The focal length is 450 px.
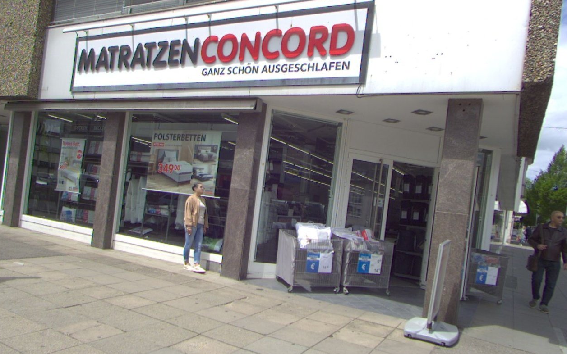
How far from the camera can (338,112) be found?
7.62 meters

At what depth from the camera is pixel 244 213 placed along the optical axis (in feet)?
23.9

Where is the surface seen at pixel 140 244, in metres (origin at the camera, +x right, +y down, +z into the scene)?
(-2.82, 1.27, 8.50)

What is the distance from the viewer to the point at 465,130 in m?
5.95

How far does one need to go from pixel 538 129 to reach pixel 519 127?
0.87ft

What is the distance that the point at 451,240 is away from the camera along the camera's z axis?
5.86 m

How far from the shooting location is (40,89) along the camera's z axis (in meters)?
9.56

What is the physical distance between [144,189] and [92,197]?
2.52 m

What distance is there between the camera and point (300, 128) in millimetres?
9608

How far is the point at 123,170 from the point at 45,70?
9.47ft

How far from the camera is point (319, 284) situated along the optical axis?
7.31m

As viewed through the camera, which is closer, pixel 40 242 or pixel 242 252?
pixel 242 252

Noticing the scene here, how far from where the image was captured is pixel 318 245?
6.89 metres

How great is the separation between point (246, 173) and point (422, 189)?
4.10 metres

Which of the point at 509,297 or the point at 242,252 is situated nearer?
the point at 242,252

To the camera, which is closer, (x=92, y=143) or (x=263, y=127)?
(x=263, y=127)

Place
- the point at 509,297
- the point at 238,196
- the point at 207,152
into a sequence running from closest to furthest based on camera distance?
the point at 238,196 → the point at 207,152 → the point at 509,297

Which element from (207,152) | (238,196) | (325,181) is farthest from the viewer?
(325,181)

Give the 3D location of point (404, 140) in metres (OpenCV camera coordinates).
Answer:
(2.20, -0.63, 8.43)

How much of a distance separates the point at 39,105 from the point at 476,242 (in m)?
9.73

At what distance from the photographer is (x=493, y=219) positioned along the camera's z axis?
29.6ft

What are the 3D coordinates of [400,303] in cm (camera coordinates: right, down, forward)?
(179, 188, 688)

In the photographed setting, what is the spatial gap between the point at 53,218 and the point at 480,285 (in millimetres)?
10282
